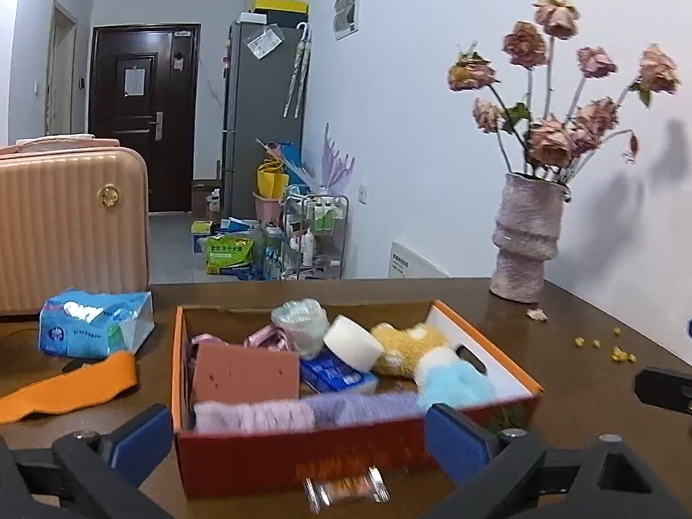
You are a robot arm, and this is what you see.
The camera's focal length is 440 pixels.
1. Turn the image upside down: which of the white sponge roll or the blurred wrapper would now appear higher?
the blurred wrapper
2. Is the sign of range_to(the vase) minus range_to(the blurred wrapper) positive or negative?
positive
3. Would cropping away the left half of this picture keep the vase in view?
yes
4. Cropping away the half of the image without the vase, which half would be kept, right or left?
right
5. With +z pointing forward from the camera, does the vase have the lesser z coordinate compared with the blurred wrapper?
no
